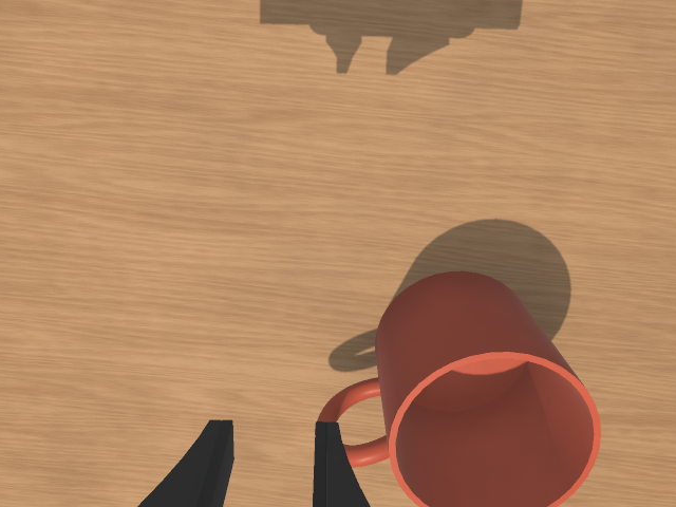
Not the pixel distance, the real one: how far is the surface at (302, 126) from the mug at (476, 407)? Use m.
0.19 m
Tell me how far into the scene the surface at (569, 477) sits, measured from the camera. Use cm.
26 cm
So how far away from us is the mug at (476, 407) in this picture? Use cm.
35 cm
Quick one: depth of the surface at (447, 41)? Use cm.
28 cm
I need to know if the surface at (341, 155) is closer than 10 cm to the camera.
Nope
